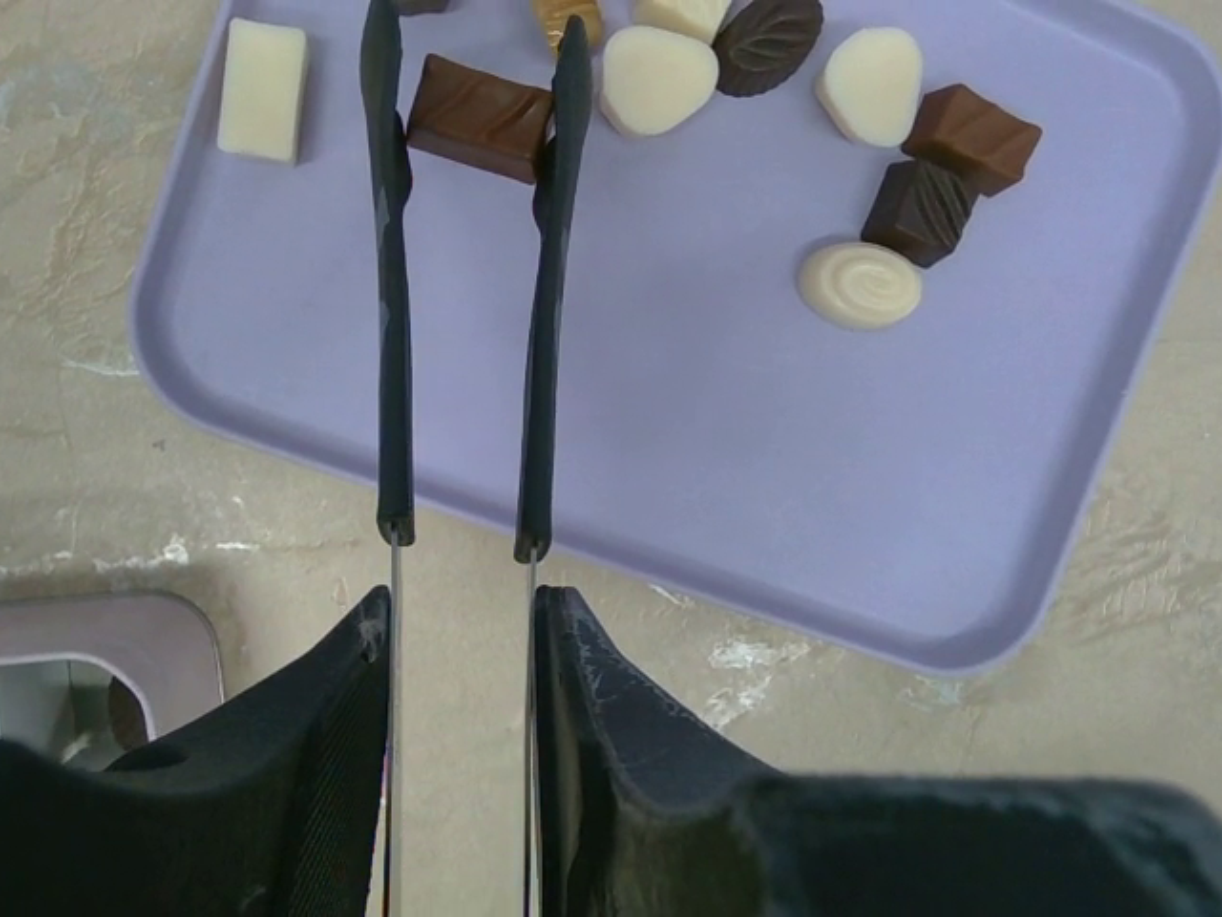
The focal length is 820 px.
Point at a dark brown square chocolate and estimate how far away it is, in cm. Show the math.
Position in the image: (927, 199)
Opposite edges: (879, 195), (963, 230)
Span in the image = √((963 - 879)² + (230 - 195)²) = 91 px
Real span ≈ 2.8 cm
Distance from the camera = focal length × real span / span in the image = 820 × 2.8 / 91 = 25.2 cm
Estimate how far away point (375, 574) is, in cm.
26.5
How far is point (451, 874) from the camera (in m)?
0.278
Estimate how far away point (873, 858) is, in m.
0.032
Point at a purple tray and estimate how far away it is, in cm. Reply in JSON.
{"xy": [831, 476], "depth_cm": 27.2}
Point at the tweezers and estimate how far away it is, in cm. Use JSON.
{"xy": [392, 157], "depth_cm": 15.9}
